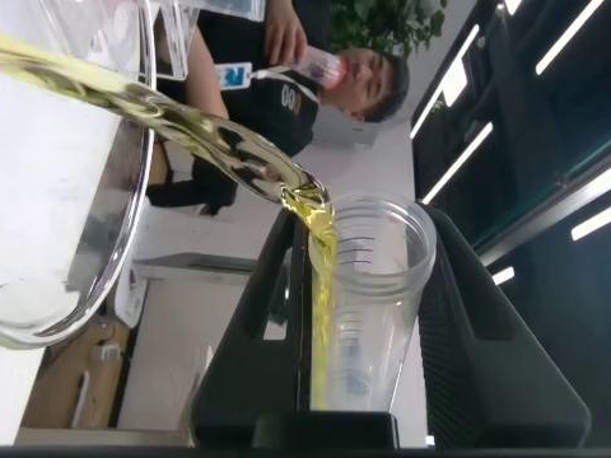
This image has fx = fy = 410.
The surface at column 344, row 174 appears at a camera distance of 345 cm.
The distance between the lens and the surface at column 112, row 386 is 276 cm.
Taking the surface at column 19, row 279 as the reference, the surface at column 521, row 197 is farther away by 379 cm.
Comparing the surface at column 480, row 33 and the surface at column 251, row 113, the more distant object is the surface at column 480, row 33.
